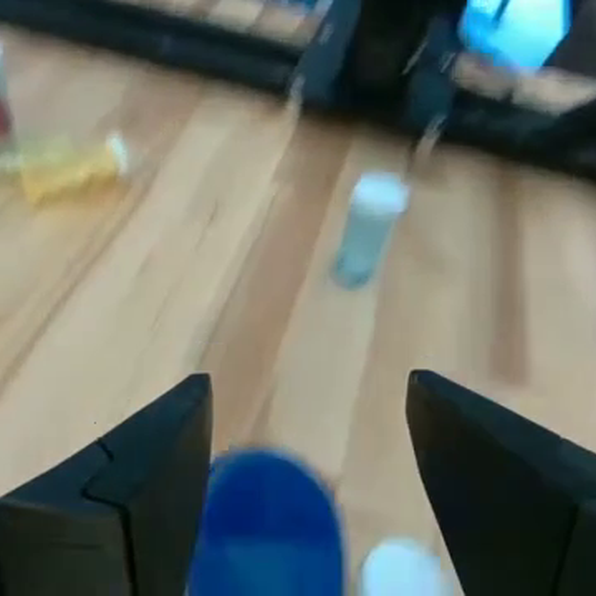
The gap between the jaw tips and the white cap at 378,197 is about 185 millimetres.
